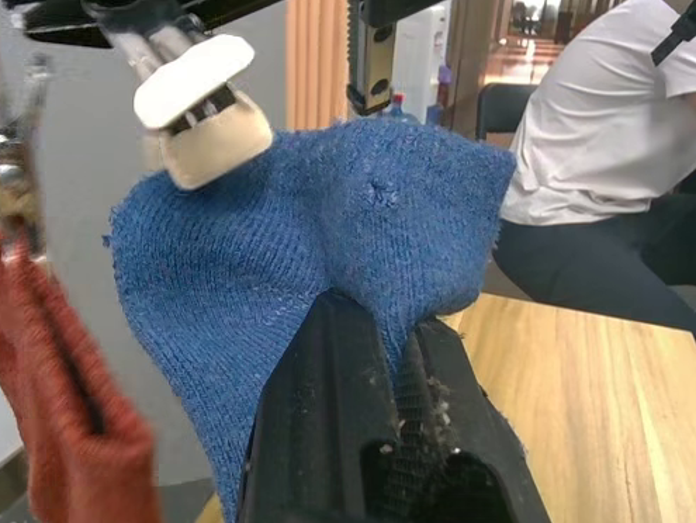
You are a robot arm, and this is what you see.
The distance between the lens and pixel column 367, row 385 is 6.8 centimeters.
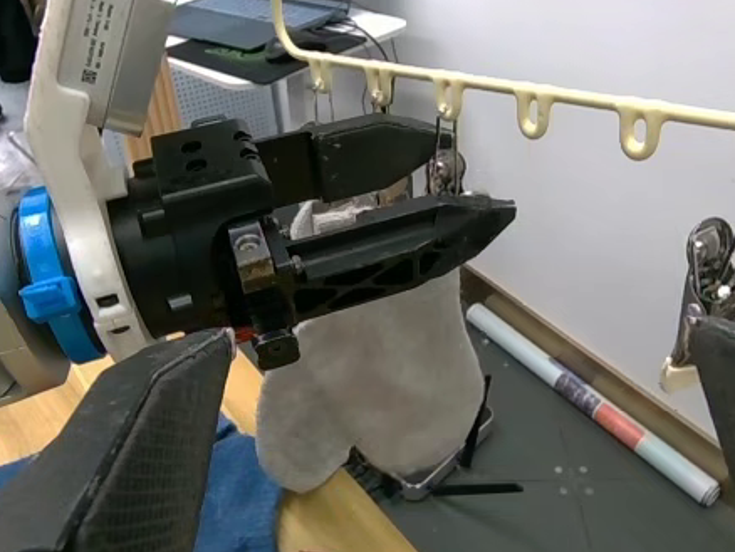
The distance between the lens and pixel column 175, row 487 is 8.1 centimeters.
